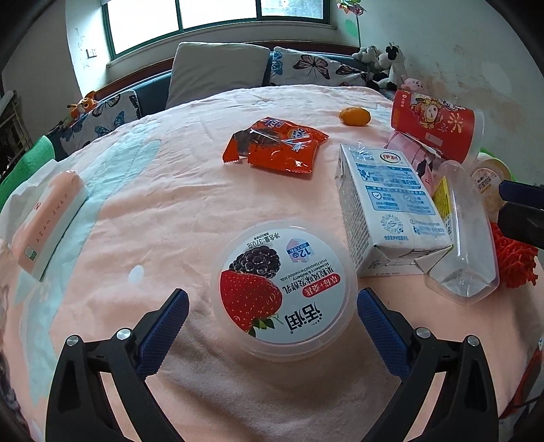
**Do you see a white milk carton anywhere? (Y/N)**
Y.

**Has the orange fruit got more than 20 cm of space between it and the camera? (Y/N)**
Y.

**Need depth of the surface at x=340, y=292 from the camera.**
~11.1 cm.

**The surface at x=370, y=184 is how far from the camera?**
~13.0 cm.

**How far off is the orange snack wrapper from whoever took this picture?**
~19.3 cm.

